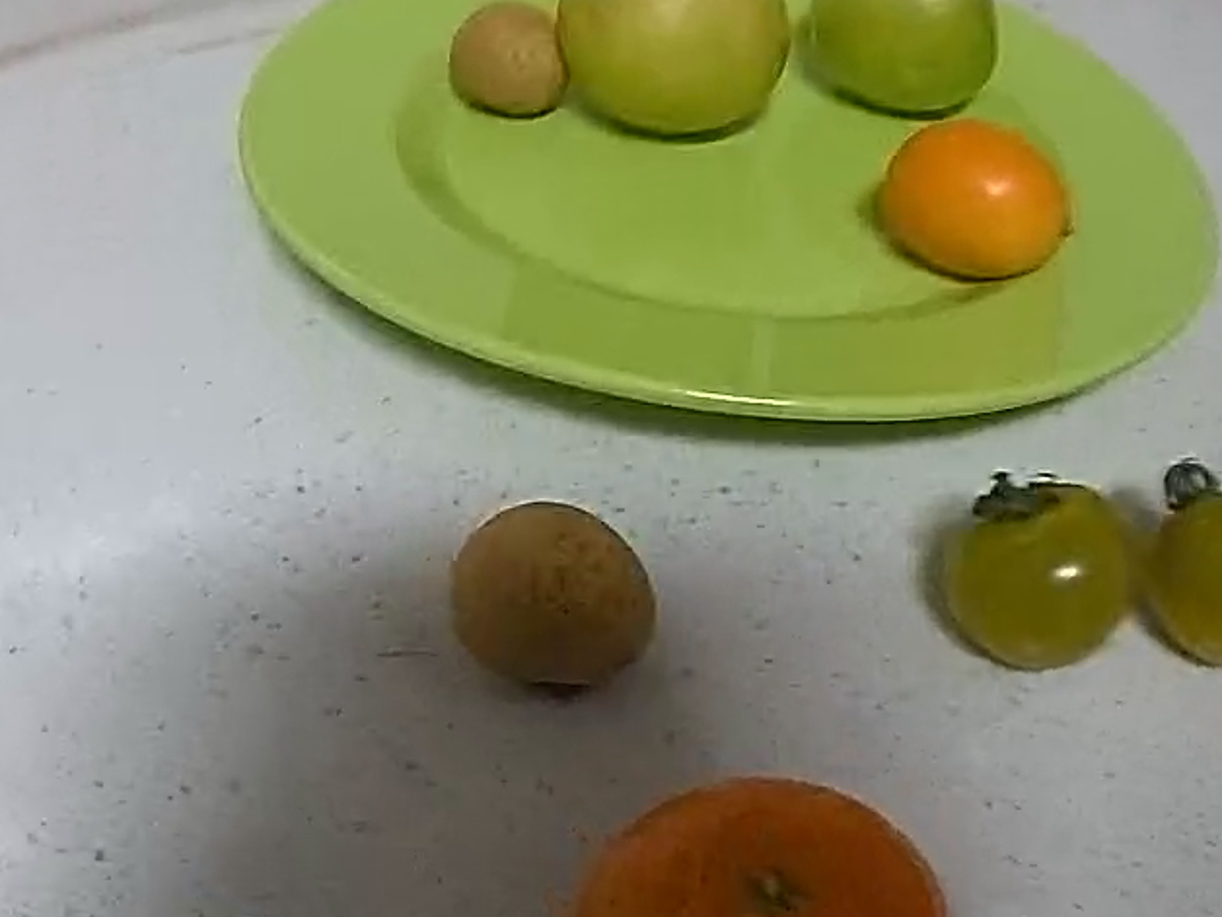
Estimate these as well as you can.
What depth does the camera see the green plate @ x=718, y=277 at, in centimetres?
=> approx. 22.9 cm
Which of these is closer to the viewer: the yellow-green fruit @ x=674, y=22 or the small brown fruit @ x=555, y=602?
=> the small brown fruit
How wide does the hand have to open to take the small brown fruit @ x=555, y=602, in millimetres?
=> approx. 27 mm
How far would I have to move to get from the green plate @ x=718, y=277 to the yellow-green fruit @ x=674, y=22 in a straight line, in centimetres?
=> approx. 5.9 cm
